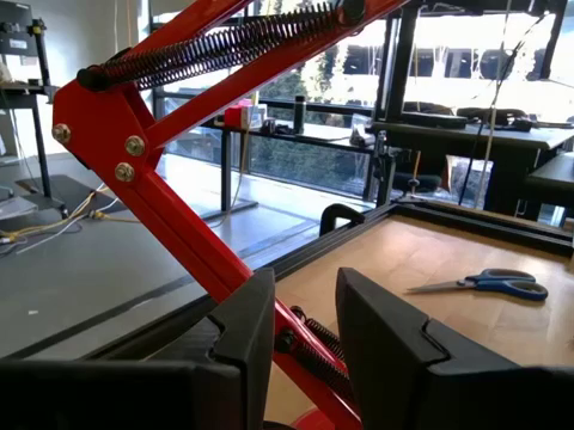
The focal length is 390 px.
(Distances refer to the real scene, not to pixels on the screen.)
Distance (the point at <438, 268>, the point at <471, 90>) - 82.3 centimetres
sensor-to-point at <177, 319> distance - 38.4 centimetres
point-to-point distance the point at <486, 130>–the point at <90, 38> - 390.7 centimetres
the point at <438, 268> distance from lens - 58.6 centimetres
the point at <90, 38> depth value - 368.5 centimetres
depth of the point at <236, 178> - 373.1 centimetres
far object the point at <129, 17> vs the point at <486, 130> - the point at <129, 17>
the point at <236, 178> ↔ the point at <129, 17> distance - 208.5 centimetres
